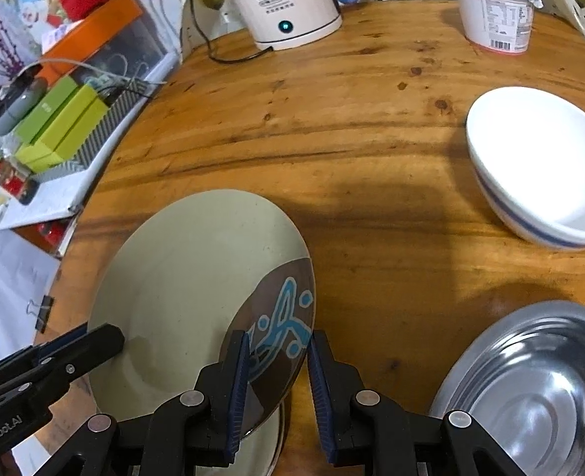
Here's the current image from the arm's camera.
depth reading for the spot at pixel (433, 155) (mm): 212
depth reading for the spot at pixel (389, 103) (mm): 256
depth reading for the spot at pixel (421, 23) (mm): 330
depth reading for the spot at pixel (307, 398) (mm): 157
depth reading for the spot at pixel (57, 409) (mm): 210
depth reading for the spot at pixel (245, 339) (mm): 108
